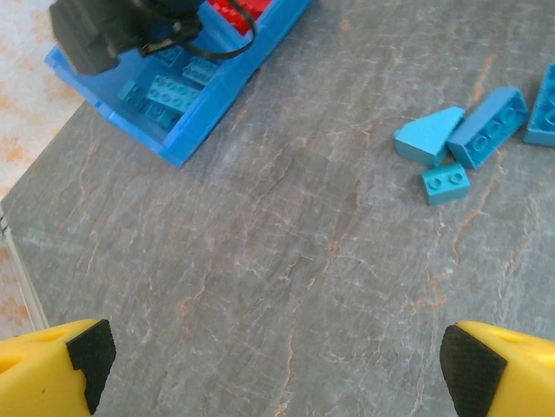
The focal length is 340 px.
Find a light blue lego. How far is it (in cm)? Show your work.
Position in the image: (501, 113)
Edges: (474, 111), (503, 142)
Size in pixels = √((503 - 474)² + (142 - 111)²) = 42 px
Real size ≈ 3.7 cm
Distance from the camera = focal length × real size / size in pixels = 340 × 3.7 / 42 = 30.0 cm
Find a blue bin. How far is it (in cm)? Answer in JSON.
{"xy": [176, 139], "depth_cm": 38.7}
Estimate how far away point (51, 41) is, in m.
0.528
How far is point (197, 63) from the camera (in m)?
0.464
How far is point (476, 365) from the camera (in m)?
0.079
